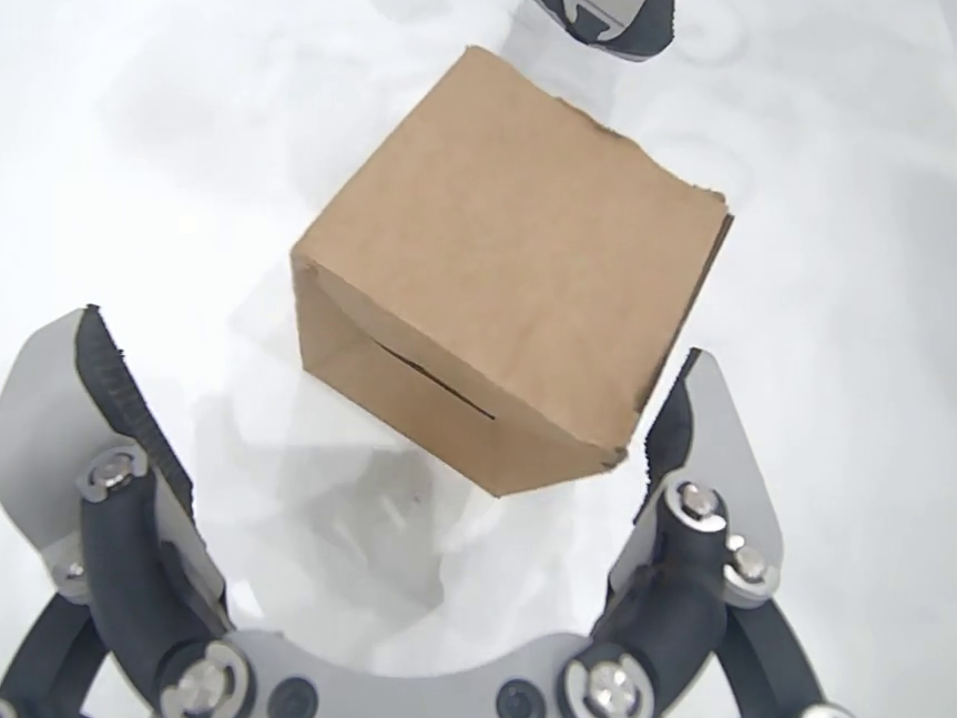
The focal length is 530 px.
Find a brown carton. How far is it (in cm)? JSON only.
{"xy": [496, 286], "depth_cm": 11.5}
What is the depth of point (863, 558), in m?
0.19
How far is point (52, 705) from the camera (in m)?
0.07
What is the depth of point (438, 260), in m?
0.12
